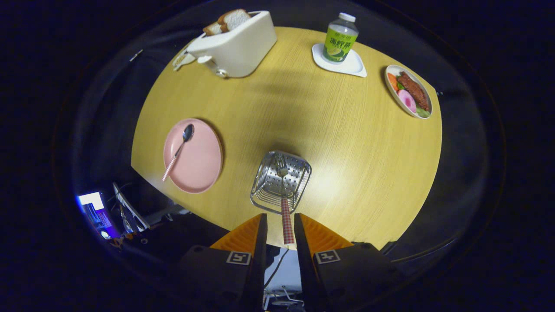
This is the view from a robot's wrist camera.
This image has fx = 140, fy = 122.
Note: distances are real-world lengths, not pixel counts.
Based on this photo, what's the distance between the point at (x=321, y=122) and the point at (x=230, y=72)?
Estimated: 25.1 cm.

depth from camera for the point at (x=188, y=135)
Looks like 31.6 cm.

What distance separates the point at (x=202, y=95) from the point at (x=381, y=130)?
I'd say 47.2 cm.

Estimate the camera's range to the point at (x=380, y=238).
About 27.7 cm from the camera.

